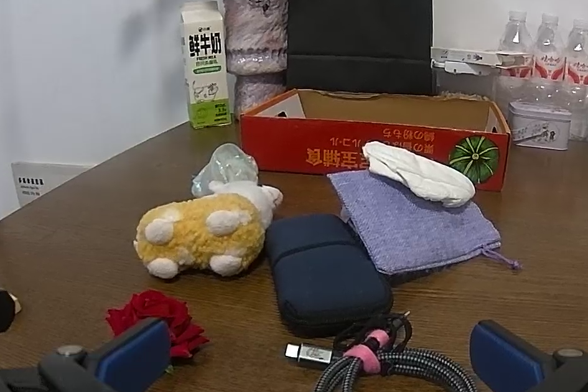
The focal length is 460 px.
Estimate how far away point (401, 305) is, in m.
0.323
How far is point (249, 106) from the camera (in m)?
0.844
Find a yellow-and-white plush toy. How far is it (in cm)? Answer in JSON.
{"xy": [203, 232], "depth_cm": 33.8}
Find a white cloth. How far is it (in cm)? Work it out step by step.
Position in the image: (420, 173)
Endpoints: (362, 151), (472, 198)
Apparent size = √((472 - 362)² + (198 - 151)²) = 120 px
True size ≈ 10.4 cm
Depth = focal length · true size / apparent size = 460 · 10.4 / 120 = 39.9 cm
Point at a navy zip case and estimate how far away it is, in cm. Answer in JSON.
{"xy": [324, 275], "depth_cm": 30.7}
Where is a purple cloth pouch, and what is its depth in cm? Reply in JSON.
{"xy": [411, 219], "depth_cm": 36.2}
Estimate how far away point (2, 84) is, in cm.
112.7
